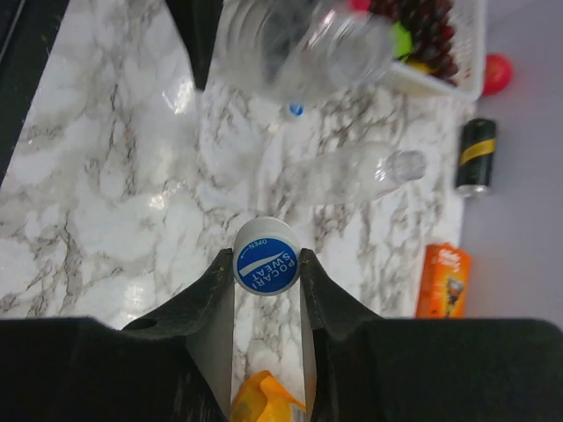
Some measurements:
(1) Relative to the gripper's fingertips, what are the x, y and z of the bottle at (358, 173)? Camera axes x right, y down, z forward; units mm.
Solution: (82, -60, 203)
